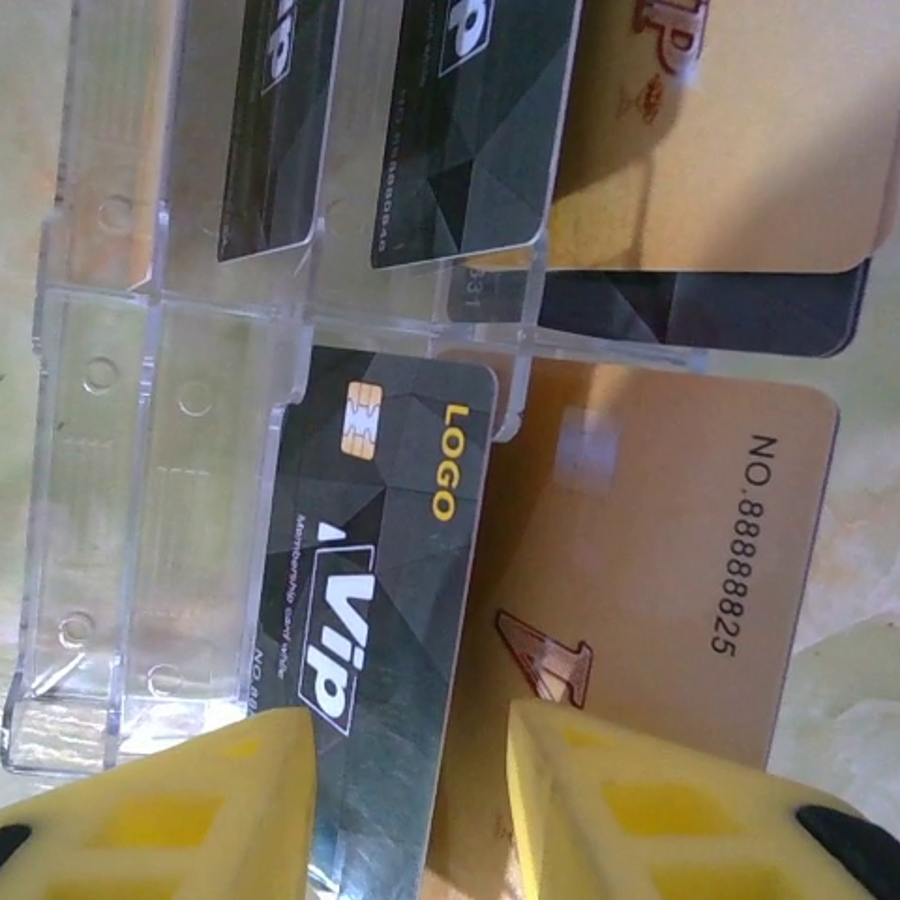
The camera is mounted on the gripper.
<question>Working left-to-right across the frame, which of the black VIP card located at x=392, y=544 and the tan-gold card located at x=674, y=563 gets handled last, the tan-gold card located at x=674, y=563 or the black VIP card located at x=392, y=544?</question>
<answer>The tan-gold card.</answer>
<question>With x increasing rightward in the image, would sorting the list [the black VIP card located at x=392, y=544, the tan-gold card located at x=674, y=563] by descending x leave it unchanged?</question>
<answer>No.</answer>
